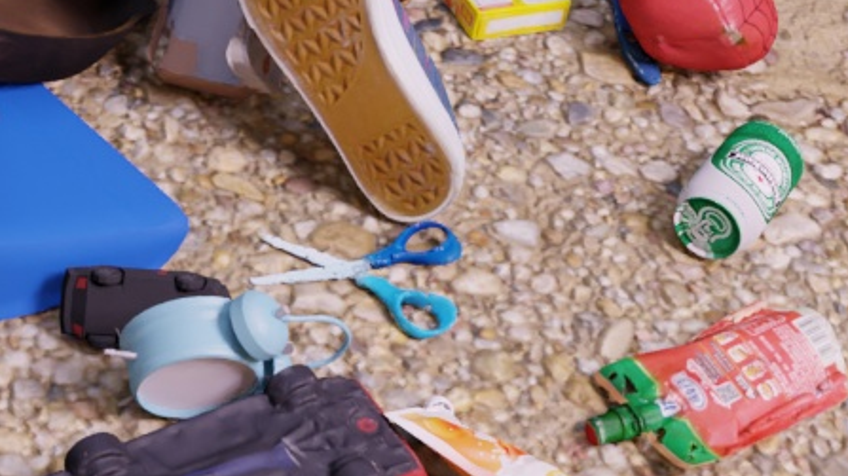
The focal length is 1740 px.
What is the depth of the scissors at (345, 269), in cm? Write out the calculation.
Opposite edges: (260, 238), (462, 254)
Real size parallel to the image plane ~ 11.8 cm
Size in the image = sqrt((462 - 260)**2 + (254 - 238)**2) = 203 px
Depth = focal length * real size / size in the image = 1740 * 11.8 / 203 = 101.1 cm
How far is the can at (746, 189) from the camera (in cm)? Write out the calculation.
Opposite edges: (786, 134), (686, 250)
Real size parallel to the image plane ~ 9.5 cm
Size in the image = sqrt((786 - 686)**2 + (250 - 134)**2) = 153 px
Depth = focal length * real size / size in the image = 1740 * 9.5 / 153 = 108.0 cm
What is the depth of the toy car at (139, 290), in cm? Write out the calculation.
Opposite edges: (62, 284), (228, 294)
Real size parallel to the image plane ~ 9.0 cm
Size in the image = sqrt((228 - 62)**2 + (294 - 284)**2) = 166 px
Depth = focal length * real size / size in the image = 1740 * 9.0 / 166 = 94.3 cm
